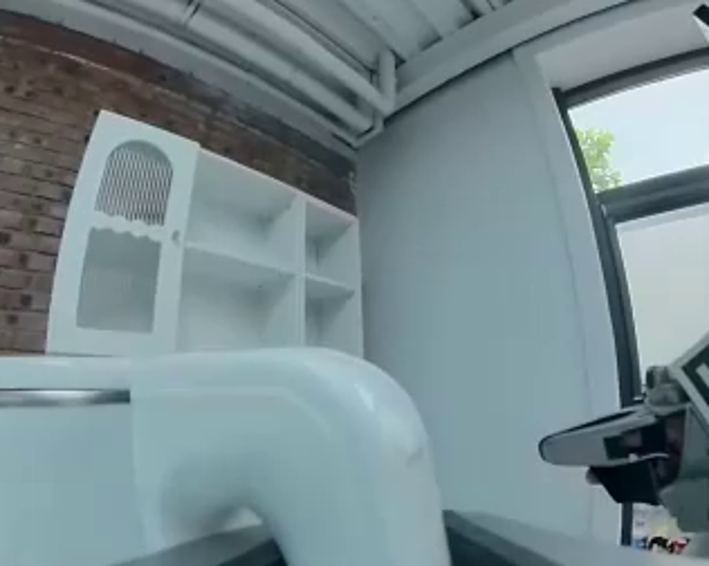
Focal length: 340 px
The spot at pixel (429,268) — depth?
Around 1515mm.
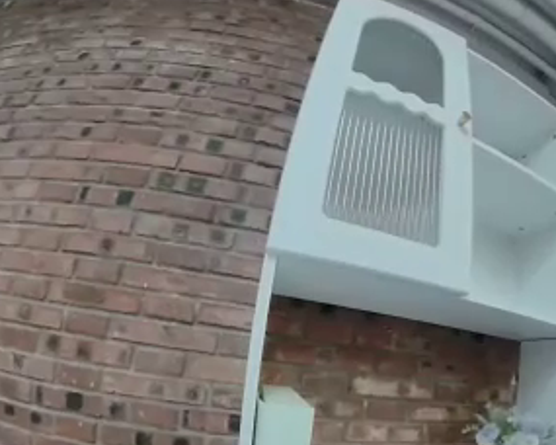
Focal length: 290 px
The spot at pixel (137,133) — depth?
Around 840mm.
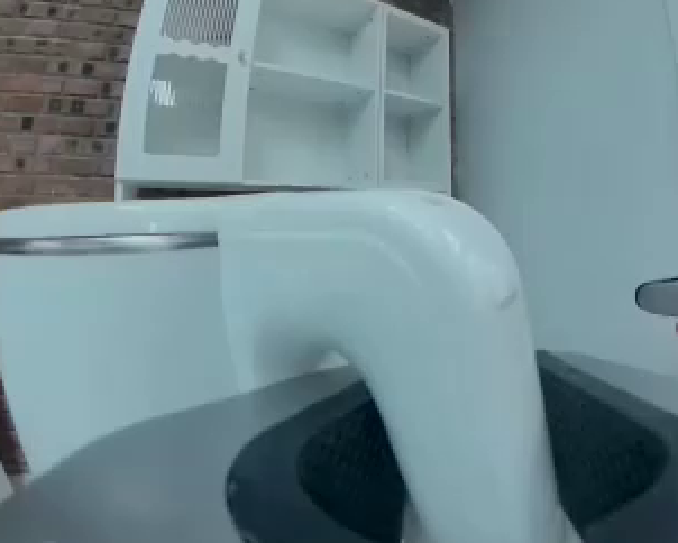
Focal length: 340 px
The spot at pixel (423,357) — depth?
Around 78mm.
